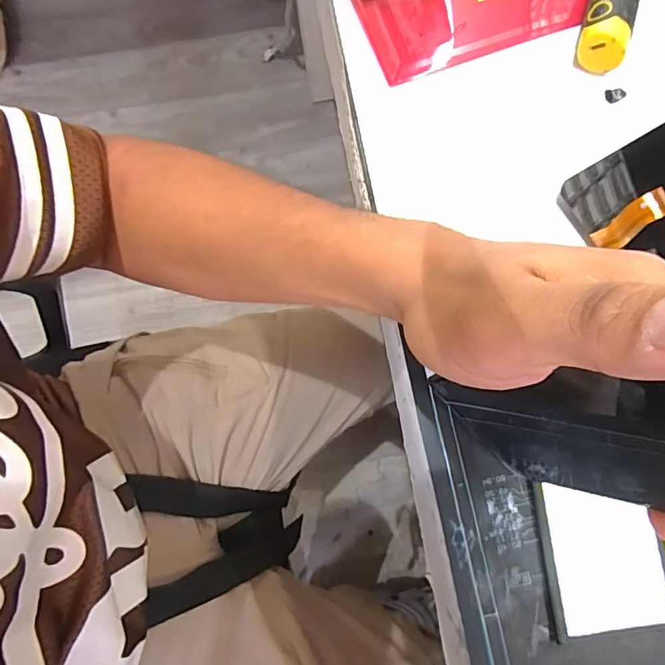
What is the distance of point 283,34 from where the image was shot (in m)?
1.200

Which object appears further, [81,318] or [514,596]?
[81,318]

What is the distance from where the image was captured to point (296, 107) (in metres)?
1.205

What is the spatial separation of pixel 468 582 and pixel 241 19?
4.458ft

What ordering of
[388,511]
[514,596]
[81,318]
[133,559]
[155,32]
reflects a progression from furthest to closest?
[155,32] > [81,318] > [388,511] > [133,559] > [514,596]

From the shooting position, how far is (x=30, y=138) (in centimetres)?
25.2

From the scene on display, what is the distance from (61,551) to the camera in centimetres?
26.9

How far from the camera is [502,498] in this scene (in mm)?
251

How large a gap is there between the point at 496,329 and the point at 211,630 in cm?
41.5

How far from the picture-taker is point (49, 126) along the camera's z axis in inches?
10.16

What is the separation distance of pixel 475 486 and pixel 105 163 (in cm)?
26.6

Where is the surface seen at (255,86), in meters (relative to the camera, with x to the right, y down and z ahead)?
(-0.185, -0.618, 1.224)

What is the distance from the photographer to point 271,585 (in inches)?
19.64

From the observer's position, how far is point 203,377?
467mm

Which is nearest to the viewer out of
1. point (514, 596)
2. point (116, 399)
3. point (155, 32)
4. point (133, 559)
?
point (514, 596)

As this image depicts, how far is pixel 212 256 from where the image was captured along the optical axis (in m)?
0.268

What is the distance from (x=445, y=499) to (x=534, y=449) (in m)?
0.058

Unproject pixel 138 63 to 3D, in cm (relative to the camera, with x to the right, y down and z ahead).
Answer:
(-46.2, -65.5, 121.1)

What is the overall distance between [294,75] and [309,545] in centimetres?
110.4

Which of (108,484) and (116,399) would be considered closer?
(108,484)

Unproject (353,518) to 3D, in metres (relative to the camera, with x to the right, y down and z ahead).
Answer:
(0.050, 0.385, 1.003)

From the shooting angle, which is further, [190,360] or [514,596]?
[190,360]

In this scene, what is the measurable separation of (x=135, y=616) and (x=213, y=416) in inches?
6.68
